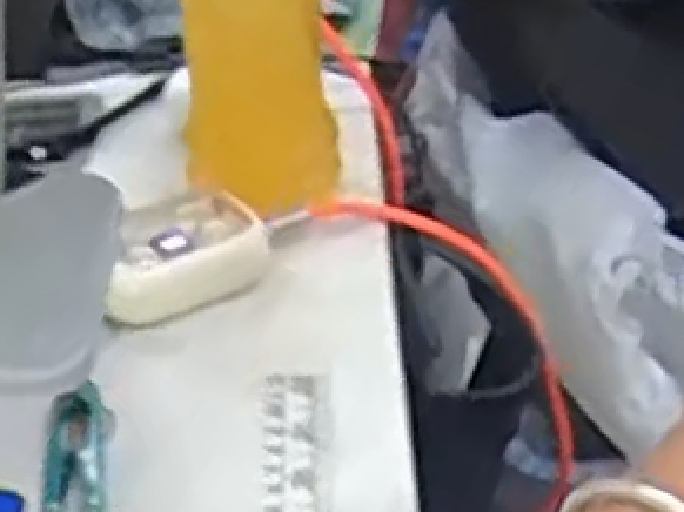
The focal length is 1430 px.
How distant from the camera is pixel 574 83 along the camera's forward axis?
3.284 ft

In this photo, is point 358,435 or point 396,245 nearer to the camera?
point 358,435

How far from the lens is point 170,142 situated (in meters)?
0.693

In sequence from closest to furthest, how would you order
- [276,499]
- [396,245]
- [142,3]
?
1. [276,499]
2. [396,245]
3. [142,3]

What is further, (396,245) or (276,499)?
(396,245)

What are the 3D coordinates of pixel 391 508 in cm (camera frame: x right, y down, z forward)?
(1.6, 8.3, 48.1)

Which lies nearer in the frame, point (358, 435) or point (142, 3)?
point (358, 435)

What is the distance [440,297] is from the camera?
62.3cm

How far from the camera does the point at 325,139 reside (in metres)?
0.618

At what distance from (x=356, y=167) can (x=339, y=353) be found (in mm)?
147

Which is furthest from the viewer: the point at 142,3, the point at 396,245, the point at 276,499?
the point at 142,3

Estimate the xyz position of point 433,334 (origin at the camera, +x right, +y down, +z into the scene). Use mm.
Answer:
(36, 31, 587)

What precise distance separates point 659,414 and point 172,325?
202mm

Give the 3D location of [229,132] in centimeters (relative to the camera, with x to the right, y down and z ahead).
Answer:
(-4.8, -5.3, 61.1)

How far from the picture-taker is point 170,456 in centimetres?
50.1

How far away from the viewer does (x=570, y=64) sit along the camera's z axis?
3.212 feet

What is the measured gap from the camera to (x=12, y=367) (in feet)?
1.296

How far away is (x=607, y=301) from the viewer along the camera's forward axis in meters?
0.634

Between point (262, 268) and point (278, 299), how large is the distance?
15 mm

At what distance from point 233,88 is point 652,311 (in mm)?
252

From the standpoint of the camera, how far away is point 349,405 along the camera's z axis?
52.2cm

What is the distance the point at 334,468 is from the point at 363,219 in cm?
15.3

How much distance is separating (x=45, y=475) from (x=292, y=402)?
0.095 meters
